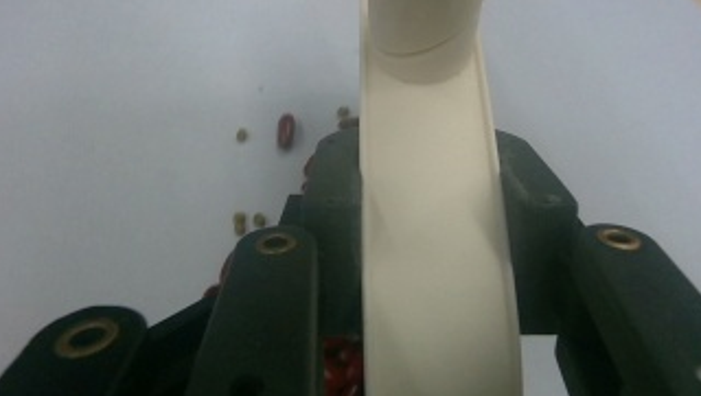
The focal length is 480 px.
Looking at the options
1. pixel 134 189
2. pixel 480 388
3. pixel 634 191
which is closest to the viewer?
pixel 480 388

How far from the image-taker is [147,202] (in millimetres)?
181

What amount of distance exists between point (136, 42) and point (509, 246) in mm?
202

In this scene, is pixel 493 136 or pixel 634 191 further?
pixel 634 191

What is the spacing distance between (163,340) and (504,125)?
0.619ft

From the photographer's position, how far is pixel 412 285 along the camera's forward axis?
3.07 inches

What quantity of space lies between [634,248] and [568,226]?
0.011 meters

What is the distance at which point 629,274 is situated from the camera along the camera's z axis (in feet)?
0.205

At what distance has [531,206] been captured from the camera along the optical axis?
76 mm

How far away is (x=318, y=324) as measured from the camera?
61mm

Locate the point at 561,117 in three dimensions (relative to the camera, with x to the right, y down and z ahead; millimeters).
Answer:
(104, -40, 226)

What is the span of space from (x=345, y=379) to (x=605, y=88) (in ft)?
0.657

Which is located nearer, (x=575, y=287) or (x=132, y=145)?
(x=575, y=287)

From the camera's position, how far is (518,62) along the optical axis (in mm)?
242

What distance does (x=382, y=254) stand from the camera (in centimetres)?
8.0

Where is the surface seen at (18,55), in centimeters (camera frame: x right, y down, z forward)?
(-14.0, -6.1, 20.8)

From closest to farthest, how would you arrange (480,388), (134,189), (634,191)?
(480,388) → (134,189) → (634,191)

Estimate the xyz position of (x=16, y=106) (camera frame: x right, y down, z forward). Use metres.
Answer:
(-0.132, -0.037, 0.196)

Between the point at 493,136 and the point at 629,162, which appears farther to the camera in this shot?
the point at 629,162

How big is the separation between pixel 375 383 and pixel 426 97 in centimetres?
5.2

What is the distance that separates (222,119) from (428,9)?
143mm

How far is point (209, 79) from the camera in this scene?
21.3 centimetres

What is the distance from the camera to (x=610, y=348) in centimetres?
5.9
